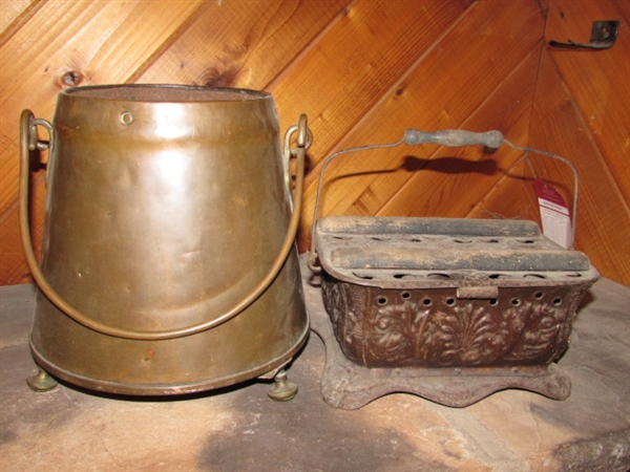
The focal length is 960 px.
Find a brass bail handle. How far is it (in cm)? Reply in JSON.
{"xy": [151, 335], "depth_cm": 86.7}
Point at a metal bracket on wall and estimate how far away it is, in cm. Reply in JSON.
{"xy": [597, 37], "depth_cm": 122.7}
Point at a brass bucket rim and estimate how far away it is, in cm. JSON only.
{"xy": [165, 92], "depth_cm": 101.9}
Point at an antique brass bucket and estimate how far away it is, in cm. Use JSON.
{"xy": [165, 238], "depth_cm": 87.2}
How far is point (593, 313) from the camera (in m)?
1.200
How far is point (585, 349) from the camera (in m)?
1.109
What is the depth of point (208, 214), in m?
0.880
